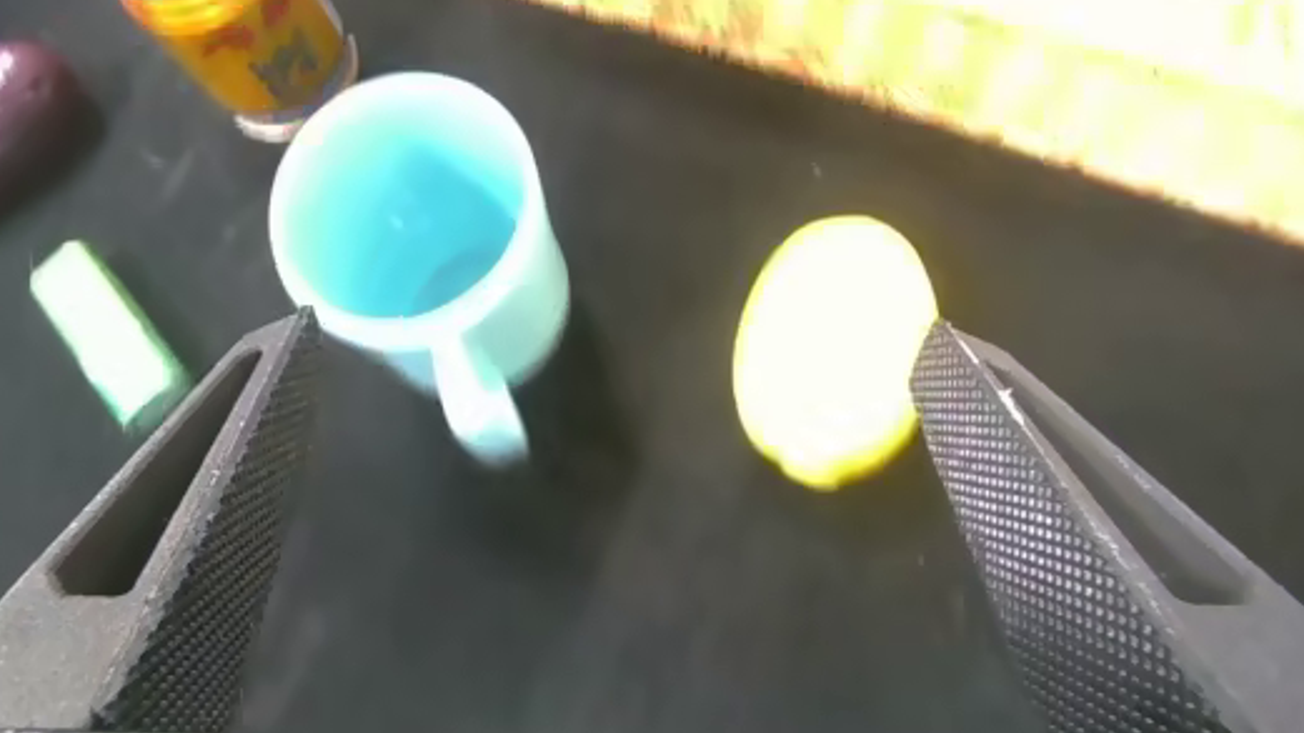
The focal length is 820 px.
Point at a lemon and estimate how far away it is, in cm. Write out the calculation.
Pixel: (839, 313)
Endpoints: (807, 483), (858, 215)
Size in the image = sqrt((858 - 807)**2 + (483 - 215)**2) = 273 px
True size ~ 8.6 cm
Depth = focal length * true size / size in the image = 820 * 8.6 / 273 = 25.8 cm
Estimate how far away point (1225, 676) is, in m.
0.07
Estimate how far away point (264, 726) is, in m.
0.28
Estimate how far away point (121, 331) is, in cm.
32.1
